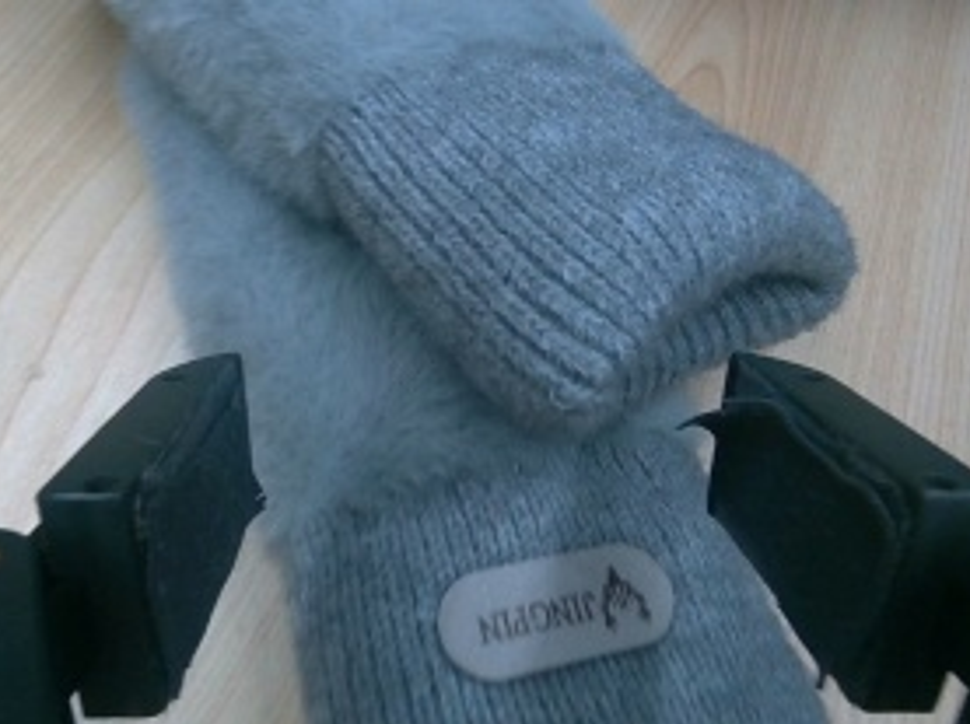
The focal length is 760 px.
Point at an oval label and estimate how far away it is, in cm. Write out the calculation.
Pixel: (558, 613)
Edge pixels: (439, 638), (675, 584)
Apparent span = √((675 - 439)² + (638 - 584)²) = 242 px
Physical span ≈ 4.3 cm
Depth = focal length · physical span / apparent span = 760 · 4.3 / 242 = 13.5 cm
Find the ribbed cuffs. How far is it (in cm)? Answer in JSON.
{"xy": [534, 264], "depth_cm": 13.0}
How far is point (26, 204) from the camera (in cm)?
18.8
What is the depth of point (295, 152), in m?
0.158
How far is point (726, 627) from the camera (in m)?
0.133
